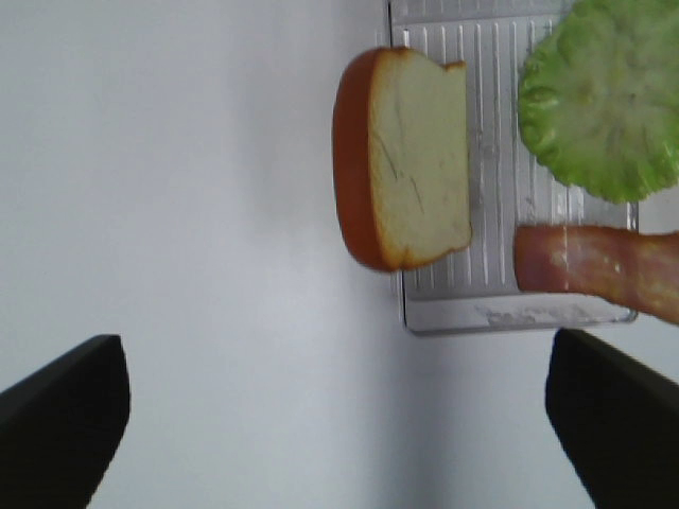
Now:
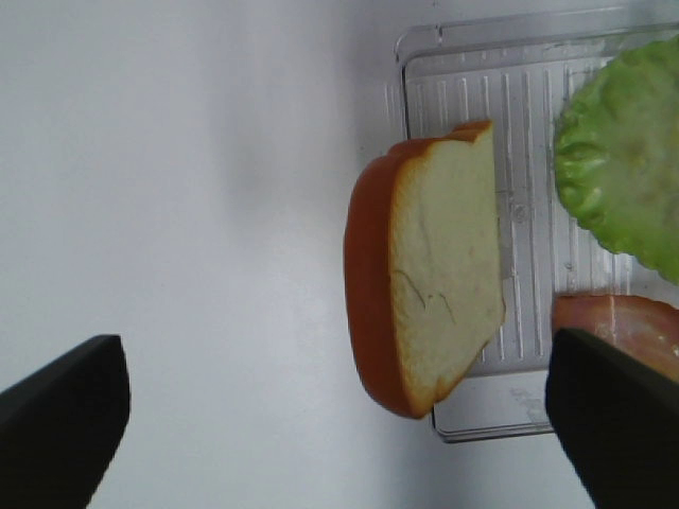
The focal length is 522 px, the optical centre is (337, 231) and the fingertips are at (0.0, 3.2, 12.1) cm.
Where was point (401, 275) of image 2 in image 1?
[378, 140]
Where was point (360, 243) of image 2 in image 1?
[347, 108]
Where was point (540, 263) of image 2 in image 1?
[504, 197]
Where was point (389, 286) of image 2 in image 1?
[367, 142]
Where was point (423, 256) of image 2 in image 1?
[397, 136]
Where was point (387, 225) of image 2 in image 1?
[368, 92]
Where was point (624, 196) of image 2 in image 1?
[575, 132]
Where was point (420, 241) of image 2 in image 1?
[395, 123]
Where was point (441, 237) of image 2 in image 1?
[414, 131]
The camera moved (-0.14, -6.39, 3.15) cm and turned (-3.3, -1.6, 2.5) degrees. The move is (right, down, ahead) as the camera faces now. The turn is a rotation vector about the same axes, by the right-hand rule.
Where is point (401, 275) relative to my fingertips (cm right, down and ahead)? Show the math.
In image 1: (378, 140)
Lens distortion: small
Corrected for the turn = (378, 140) rotated by (3.3, 1.6, -2.5) degrees = (389, 106)
Disparity in y = 106 - 275 = -169 px
Pixels from centre = 106 - 231 = -125 px
Depth = (focal length * move down - pixels from centre * move ahead) / disparity = (522 * (-6.39) - (-125) * 3.15) / (-169) = (-3335.58 - (-393.75)) / (-169) = -2941.83 / (-169) = 17.4 cm
Right of the camera = (x - centre x) * depth / focal length = (401 - 337) * 17.4 / 522 = 2.1 cm
Down from the camera = (y - centre y) * depth / focal length = (275 - 231) * 17.4 / 522 = 1.5 cm
Offset = (right, down, depth) - fingertips = (2.1, 1.5, 17.4) - (0.0, 3.2, 12.1) = (2.1, -1.7, 5.3) cm
Would closing now pinch that exact spot? no
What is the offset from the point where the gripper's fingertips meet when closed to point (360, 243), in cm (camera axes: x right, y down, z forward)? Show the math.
In image 1: (347, 108)
Lens distortion: small
Corrected for the turn = (347, 108) rotated by (3.3, 1.6, -2.5) degrees = (356, 75)
Disparity in y = 75 - 243 = -168 px
Pixels from centre = 75 - 231 = -156 px
Depth = (focal length * move down - pixels from centre * move ahead) / disparity = (522 * (-6.39) - (-156) * 3.15) / (-168) = (-3335.58 - (-491.4)) / (-168) = -2844.18 / (-168) = 16.9 cm
Right of the camera = (x - centre x) * depth / focal length = (360 - 337) * 16.9 / 522 = 0.7 cm
Down from the camera = (y - centre y) * depth / focal length = (243 - 231) * 16.9 / 522 = 0.4 cm
Offset = (right, down, depth) - fingertips = (0.7, 0.4, 16.9) - (0.0, 3.2, 12.1) = (0.7, -2.8, 4.8) cm
Would closing now pinch that exact spot? no
